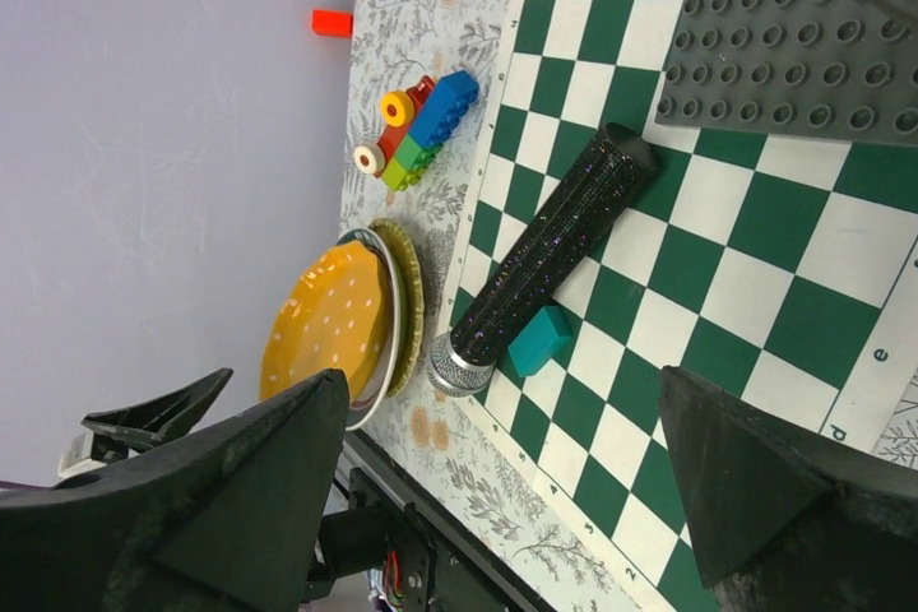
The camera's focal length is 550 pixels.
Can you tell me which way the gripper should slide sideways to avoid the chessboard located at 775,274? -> left
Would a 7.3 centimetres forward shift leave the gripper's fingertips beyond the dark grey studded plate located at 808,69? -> no
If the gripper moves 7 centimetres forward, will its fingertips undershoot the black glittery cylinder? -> yes
